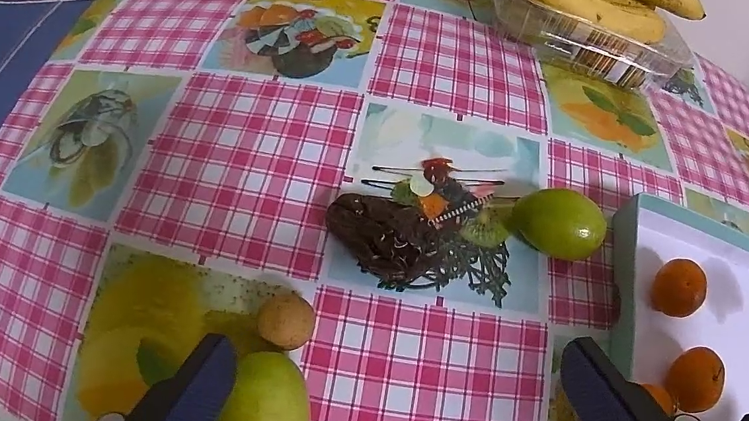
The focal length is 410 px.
(1) For the tangerine at pixel (679, 284) to have a larger x coordinate than the small tan fruit at pixel (287, 316), which way must the x-axis increase across the image: left or right?
Solution: right
(2) If the robot finishes with the tangerine at pixel (679, 284) and moves on to the green fruit at pixel (558, 221), is its sideways motion in the image to the right or left?
Solution: left
(3) Numbering the items starting from the image's left edge, which gets number 1, the green fruit at pixel (558, 221) or the small tan fruit at pixel (287, 316)?
Solution: the small tan fruit
